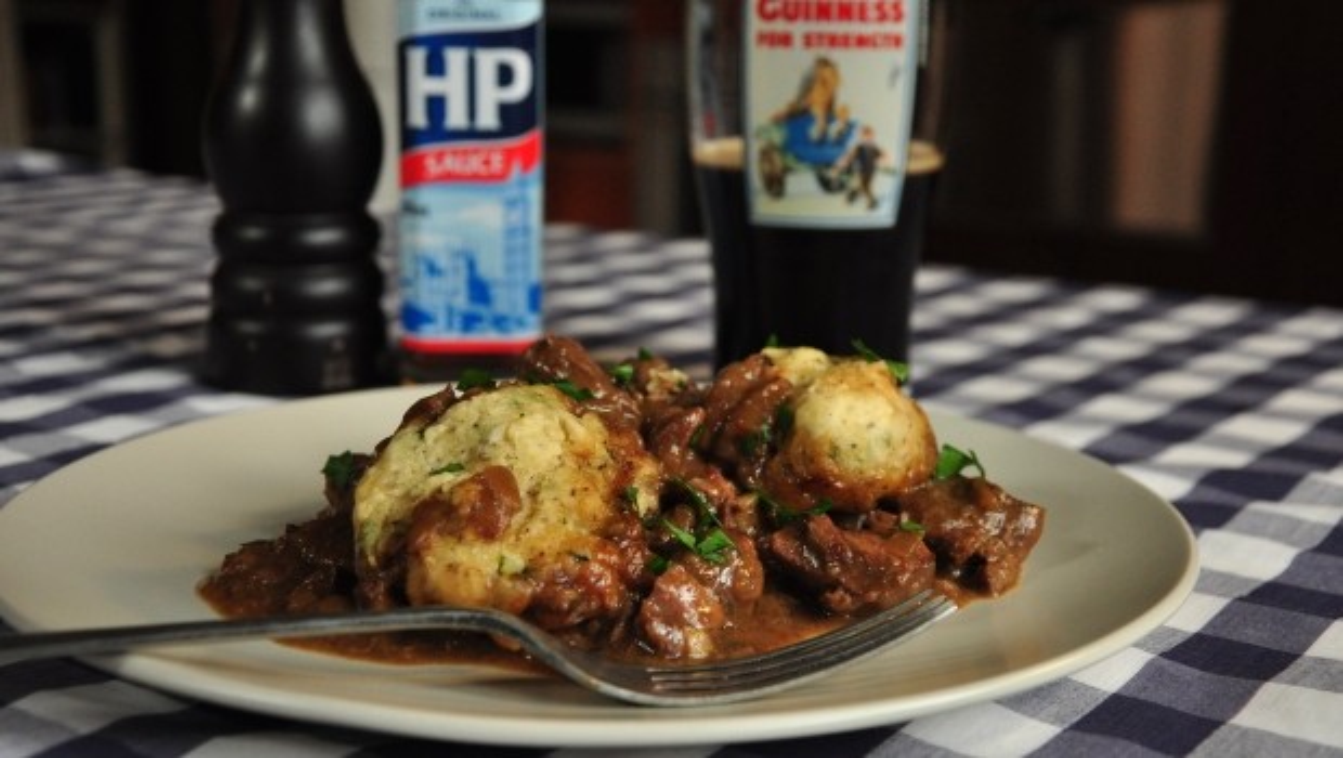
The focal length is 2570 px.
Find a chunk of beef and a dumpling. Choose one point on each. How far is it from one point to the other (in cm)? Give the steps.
Chunk of beef: pixel (850, 564), depth ~ 55.1 cm
Dumpling: pixel (505, 507), depth ~ 52.3 cm
Difference across the image ~ 7.3 cm
Depth difference = 55.1 - 52.3 = 2.8 cm
Distance = sqrt(difference across the image**2 + depth difference**2) = sqrt(7.3**2 + 2.8**2) = 7.8 cm
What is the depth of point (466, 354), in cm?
77.1
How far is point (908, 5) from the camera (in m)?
0.74
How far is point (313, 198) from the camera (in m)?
0.76
